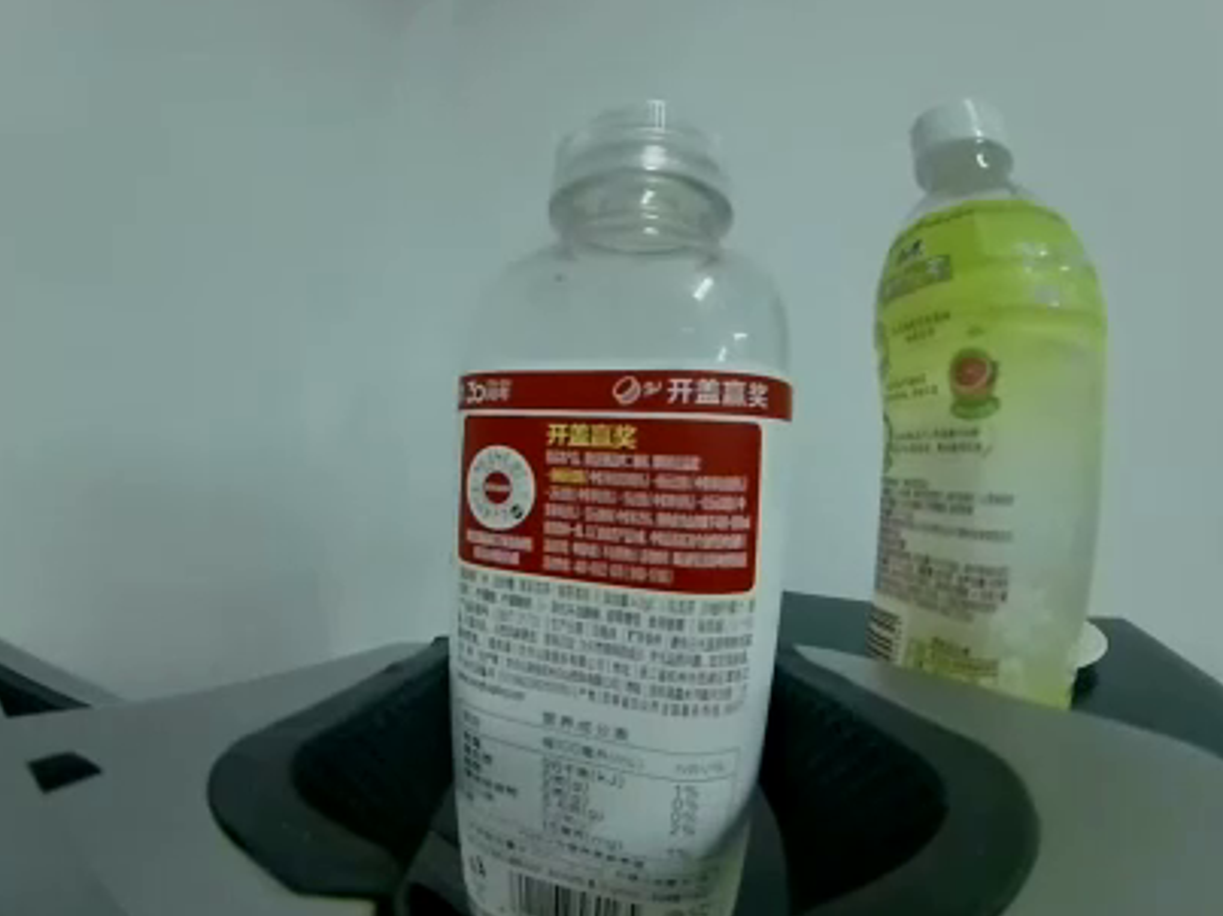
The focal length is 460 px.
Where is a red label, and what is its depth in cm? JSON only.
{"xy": [602, 492], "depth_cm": 6.5}
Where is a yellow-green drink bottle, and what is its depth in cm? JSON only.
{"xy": [993, 301], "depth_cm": 8.4}
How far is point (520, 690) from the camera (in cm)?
6.5
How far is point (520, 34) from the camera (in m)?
0.65
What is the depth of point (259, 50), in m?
0.52
